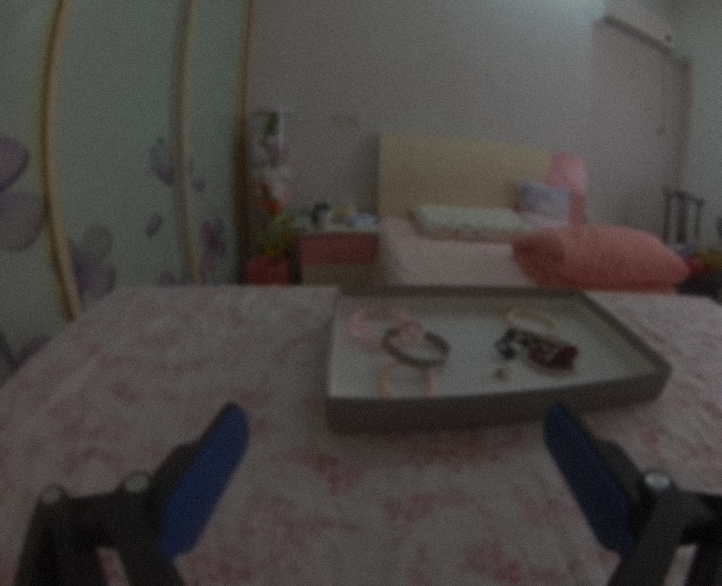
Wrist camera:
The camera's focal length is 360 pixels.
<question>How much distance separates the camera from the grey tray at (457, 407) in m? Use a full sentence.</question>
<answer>The distance from the camera to the grey tray at (457, 407) is 0.24 metres.</answer>
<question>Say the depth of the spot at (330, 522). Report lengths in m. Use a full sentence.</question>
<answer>The depth of the spot at (330, 522) is 0.18 metres.</answer>
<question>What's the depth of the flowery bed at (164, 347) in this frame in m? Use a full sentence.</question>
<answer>Judging by eye, the flowery bed at (164, 347) is 0.36 metres from the camera.</answer>
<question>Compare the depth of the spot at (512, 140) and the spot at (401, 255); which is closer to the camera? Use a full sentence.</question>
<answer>Between the spot at (512, 140) and the spot at (401, 255), the one that comes first in depth is the spot at (401, 255).</answer>
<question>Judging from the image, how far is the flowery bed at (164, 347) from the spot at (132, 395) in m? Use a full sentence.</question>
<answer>Measured point to point, the flowery bed at (164, 347) and the spot at (132, 395) are 0.08 metres apart.</answer>
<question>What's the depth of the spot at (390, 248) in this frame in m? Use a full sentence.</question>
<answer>Along the camera's viewing axis, the spot at (390, 248) is 1.76 metres out.</answer>
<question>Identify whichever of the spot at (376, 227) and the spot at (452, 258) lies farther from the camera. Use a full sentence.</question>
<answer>Of the spot at (376, 227) and the spot at (452, 258), the more distant from the viewpoint is the spot at (376, 227).</answer>
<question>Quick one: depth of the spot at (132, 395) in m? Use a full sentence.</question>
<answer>The spot at (132, 395) is at a depth of 0.28 metres.</answer>
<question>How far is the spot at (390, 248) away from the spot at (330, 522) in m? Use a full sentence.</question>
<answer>distance from the spot at (390, 248) to the spot at (330, 522) is roughly 1.63 metres</answer>
